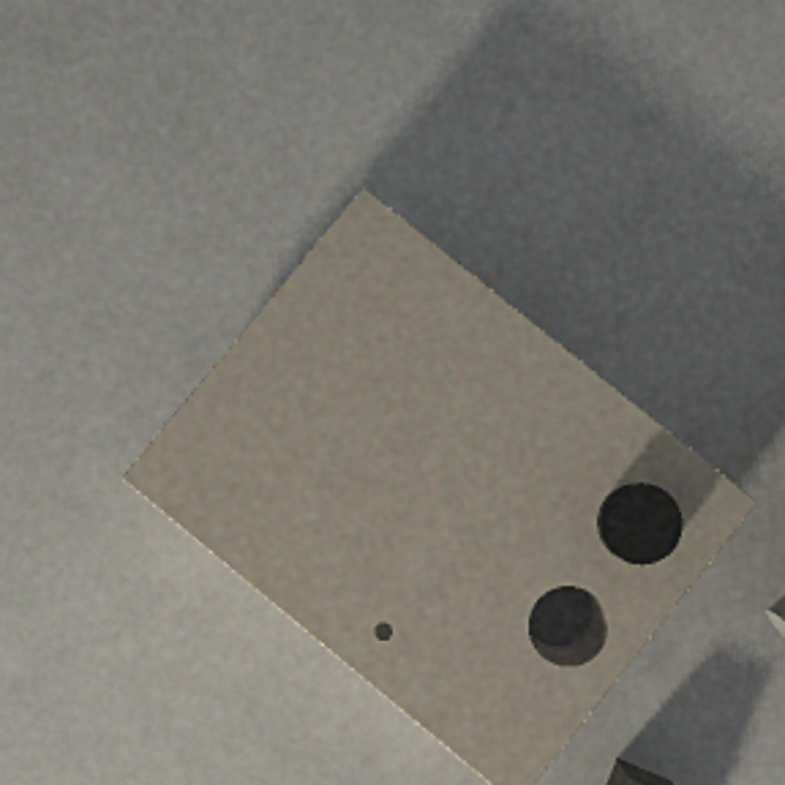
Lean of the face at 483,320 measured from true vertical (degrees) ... 90
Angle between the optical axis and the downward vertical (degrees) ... 8
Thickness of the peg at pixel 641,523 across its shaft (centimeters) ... 2
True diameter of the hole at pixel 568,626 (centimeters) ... 2
